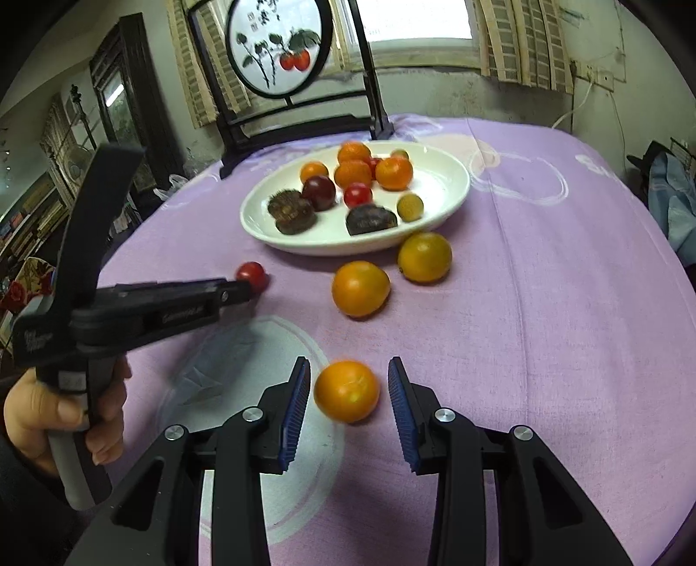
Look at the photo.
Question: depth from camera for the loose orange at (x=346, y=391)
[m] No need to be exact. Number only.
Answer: 0.12

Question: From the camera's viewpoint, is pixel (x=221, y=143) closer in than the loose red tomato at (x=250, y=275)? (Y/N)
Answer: N

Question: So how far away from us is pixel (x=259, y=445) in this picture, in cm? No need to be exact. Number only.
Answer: 7

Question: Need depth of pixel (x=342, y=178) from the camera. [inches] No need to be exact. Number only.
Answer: 11

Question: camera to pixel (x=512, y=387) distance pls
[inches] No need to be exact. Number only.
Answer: 5

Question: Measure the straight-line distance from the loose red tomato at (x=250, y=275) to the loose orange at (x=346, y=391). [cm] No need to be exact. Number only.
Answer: 14

